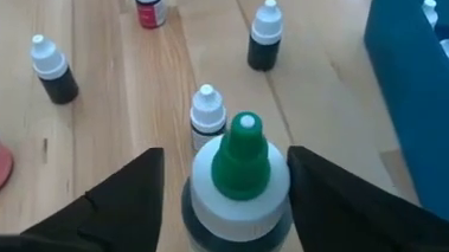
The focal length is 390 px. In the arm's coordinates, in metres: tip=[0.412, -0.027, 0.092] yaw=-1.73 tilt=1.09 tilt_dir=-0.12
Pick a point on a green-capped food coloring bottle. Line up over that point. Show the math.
Green-capped food coloring bottle: at (236, 204)
Where the gripper would land: (229, 166)
Gap right in the picture: about 0.001 m
Gap up in the picture: about -0.013 m
Picture right, in the arm's axes = (cos(yaw), sin(yaw)) = (cos(-1.73), sin(-1.73)) = (-0.159, -0.987)
Picture up, in the arm's axes = (-sin(yaw), cos(yaw)) = (0.987, -0.159)
Move = gap right * picture right + gap up * picture up = 0.001 * (-0.159, -0.987) + (-0.013) * (0.987, -0.159) = (-0.013, 0.001) m
Goal = tip + move = (0.412, -0.027) + (-0.013, 0.001) = (0.399, -0.026) m
Distance to move = sqrt((-0.013)^2 + 0.001^2) = 0.013 m
Already lined up (within 0.02 m)? 0.013 < 0.02, so yes
